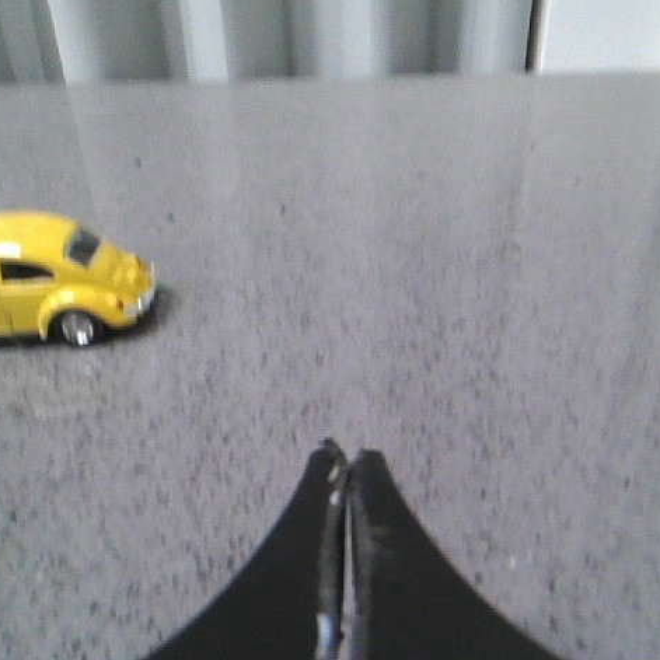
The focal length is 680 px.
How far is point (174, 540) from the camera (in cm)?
18.4
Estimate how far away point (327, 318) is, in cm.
27.8
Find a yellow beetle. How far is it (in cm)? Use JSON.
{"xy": [14, 272], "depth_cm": 25.2}
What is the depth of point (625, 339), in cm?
26.2
